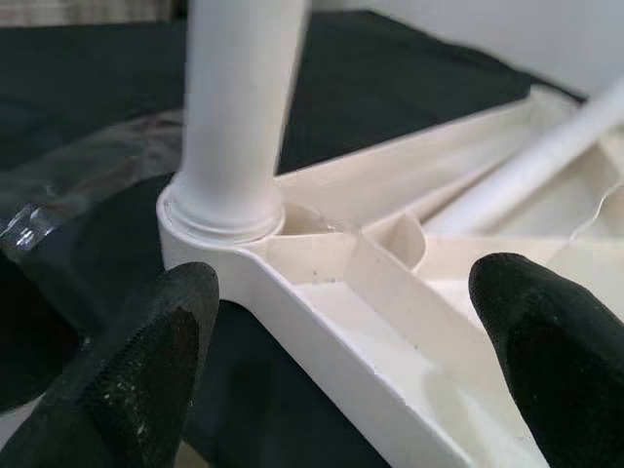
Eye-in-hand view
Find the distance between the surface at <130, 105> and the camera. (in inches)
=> 11.2 in or so.
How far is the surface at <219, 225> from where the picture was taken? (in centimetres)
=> The surface at <219, 225> sits about 15.3 cm away.
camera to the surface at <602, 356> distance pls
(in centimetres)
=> Estimated at 6.0 cm.
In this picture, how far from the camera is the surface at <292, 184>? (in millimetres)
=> Roughly 197 mm from the viewpoint.
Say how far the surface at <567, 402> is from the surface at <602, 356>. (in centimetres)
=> 1.2 cm or so.
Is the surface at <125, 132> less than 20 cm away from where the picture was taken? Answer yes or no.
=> no
